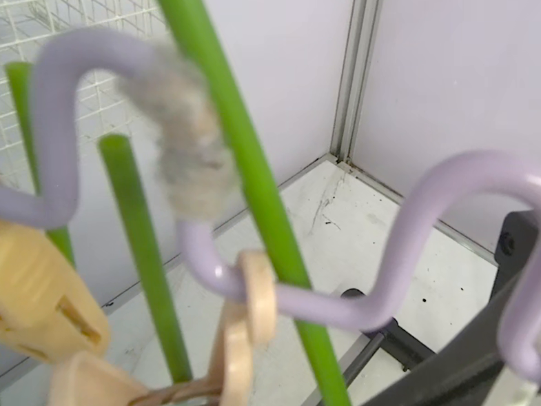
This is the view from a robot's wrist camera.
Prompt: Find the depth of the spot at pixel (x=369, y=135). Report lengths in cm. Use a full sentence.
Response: The spot at pixel (x=369, y=135) is at a depth of 78cm.

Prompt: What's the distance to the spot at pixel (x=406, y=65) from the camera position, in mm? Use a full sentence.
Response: The spot at pixel (x=406, y=65) appears at a camera distance of 663mm.

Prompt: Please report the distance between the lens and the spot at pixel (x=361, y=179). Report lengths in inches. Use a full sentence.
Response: The spot at pixel (x=361, y=179) sits 30in from the camera.

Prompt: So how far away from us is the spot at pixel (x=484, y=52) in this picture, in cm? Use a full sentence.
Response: The spot at pixel (x=484, y=52) appears at a camera distance of 57cm.

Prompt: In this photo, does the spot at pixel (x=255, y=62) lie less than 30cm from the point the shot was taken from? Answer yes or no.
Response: no

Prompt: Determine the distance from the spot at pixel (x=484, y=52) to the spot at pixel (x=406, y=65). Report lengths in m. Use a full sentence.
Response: The straight-line distance between the spot at pixel (x=484, y=52) and the spot at pixel (x=406, y=65) is 0.13m.

